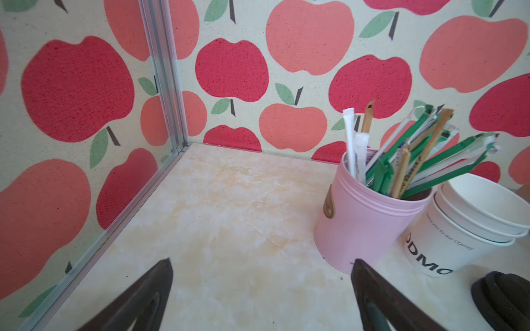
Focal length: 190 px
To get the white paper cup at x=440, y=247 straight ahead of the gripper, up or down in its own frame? Down.
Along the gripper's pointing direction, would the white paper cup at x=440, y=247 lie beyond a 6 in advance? No.
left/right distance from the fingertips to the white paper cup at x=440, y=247 25.5 cm to the right.
